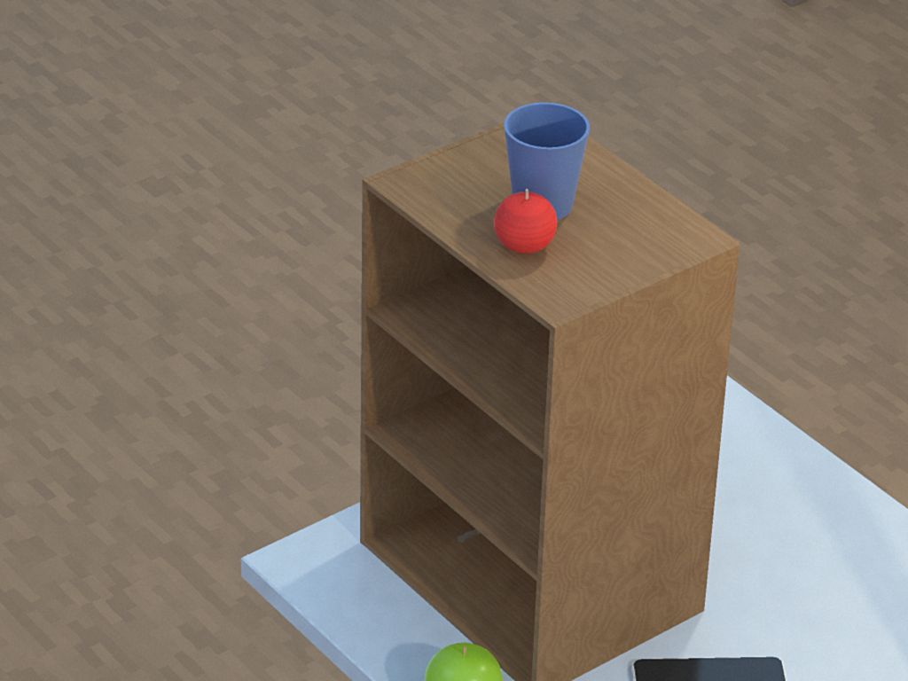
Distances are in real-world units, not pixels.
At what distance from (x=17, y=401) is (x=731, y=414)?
1.438 meters

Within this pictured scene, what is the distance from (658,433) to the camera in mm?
3041

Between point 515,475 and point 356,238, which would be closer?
point 515,475

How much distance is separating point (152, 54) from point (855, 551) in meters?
2.371

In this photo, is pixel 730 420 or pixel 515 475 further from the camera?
pixel 730 420

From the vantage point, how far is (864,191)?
5086mm

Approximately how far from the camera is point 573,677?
124.51 inches

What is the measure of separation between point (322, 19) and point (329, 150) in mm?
422

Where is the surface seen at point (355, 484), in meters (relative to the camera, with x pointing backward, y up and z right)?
(-4.448, -0.209, -0.143)

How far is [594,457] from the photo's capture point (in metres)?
2.995

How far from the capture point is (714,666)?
317.4 centimetres

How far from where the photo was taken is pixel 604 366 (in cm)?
293.1

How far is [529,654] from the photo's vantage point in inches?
125.32

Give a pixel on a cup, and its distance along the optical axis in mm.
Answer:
(546,152), 2931 mm

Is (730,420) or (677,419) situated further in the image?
(730,420)

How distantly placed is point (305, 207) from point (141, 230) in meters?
0.272

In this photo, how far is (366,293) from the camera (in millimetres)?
3123

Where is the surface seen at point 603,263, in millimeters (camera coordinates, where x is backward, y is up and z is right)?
(-2940, 73, 143)
